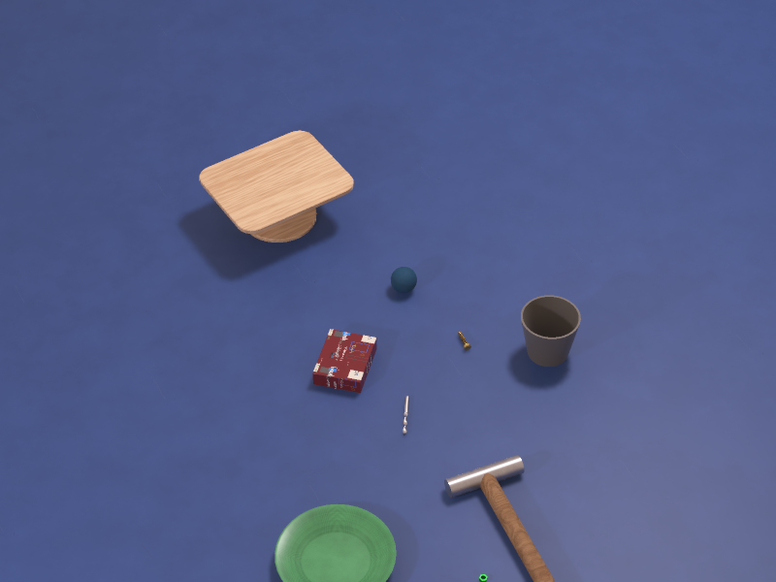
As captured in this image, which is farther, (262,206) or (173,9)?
(173,9)

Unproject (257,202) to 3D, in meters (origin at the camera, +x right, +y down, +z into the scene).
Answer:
(-0.204, -0.139, 2.569)

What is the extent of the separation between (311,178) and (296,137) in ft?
0.348

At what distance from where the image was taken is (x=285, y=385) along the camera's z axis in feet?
7.927

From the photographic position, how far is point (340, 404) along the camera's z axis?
7.836 ft

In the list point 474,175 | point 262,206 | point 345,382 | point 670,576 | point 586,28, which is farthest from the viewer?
point 586,28

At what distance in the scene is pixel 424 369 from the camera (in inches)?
95.84

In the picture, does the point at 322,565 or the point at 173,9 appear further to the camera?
the point at 173,9

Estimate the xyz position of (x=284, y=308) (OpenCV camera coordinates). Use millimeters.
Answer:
(-159, 28, 2525)

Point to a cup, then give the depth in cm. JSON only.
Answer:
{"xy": [549, 329], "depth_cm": 246.4}

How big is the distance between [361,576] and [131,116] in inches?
41.10

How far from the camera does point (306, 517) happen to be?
2.226 m

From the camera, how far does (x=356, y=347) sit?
2.431m

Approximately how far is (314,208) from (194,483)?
1.669ft

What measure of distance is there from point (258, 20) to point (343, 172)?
55.2cm

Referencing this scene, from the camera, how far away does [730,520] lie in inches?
87.98

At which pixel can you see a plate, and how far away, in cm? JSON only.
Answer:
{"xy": [336, 546], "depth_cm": 221.0}

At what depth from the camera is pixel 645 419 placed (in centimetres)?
236.0

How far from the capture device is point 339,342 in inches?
96.01
